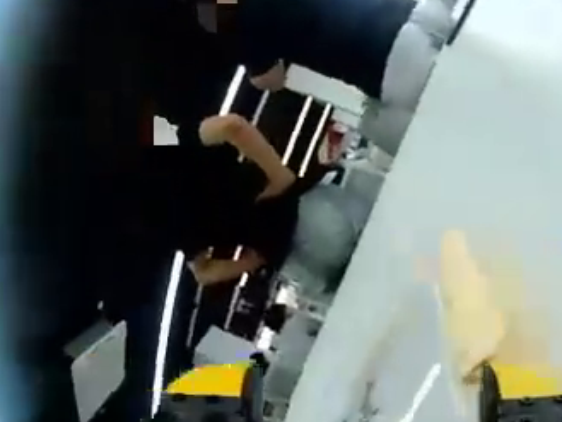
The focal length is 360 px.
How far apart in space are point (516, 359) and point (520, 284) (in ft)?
0.13

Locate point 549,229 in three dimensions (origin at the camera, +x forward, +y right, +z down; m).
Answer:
(0.135, 0.123, 0.010)

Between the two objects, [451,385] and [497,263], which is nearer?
[451,385]

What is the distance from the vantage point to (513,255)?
162 millimetres

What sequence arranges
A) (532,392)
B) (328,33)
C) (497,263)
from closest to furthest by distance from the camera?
(532,392) → (497,263) → (328,33)

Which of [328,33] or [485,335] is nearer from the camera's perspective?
[485,335]

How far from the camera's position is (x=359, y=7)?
101.1 cm

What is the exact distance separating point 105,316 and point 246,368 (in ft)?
13.25

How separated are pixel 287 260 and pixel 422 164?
776 mm

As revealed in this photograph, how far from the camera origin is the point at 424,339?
0.19 metres

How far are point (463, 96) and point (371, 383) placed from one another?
38.0 cm

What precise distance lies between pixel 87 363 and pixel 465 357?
374.0cm

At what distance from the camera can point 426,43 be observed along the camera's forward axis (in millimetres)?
911

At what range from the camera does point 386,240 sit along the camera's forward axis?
0.58m

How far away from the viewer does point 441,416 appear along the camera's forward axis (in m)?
0.13

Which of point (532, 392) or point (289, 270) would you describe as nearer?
point (532, 392)

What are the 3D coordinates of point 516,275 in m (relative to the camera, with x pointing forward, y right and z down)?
(0.150, 0.115, 0.034)

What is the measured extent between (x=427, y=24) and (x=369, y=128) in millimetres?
412

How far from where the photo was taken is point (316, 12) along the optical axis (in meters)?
1.04

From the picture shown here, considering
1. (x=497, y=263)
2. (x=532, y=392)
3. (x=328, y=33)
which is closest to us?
(x=532, y=392)

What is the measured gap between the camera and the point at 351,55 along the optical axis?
3.496 feet

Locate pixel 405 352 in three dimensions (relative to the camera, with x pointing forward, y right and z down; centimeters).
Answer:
(21.3, 7.8, 9.4)

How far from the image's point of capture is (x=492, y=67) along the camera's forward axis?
1.063ft
